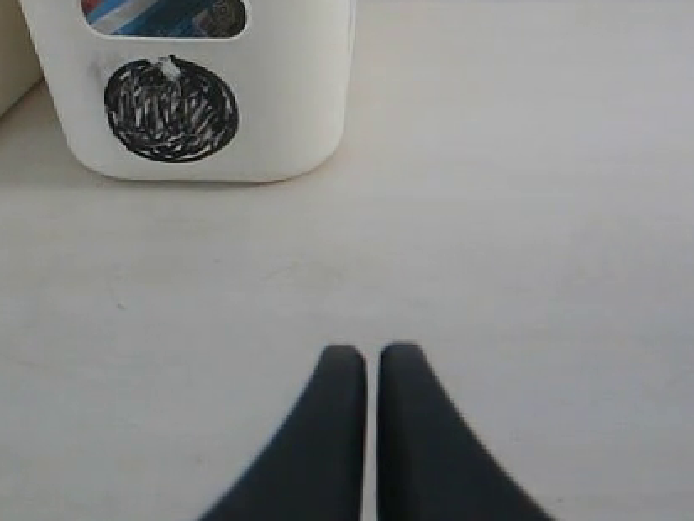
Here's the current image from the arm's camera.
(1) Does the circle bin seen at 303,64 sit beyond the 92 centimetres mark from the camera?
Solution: no
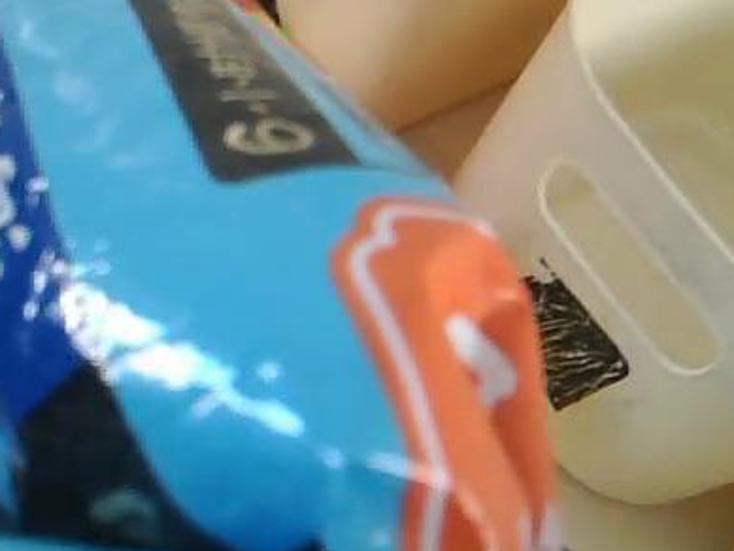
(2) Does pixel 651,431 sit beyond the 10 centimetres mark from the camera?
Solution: yes
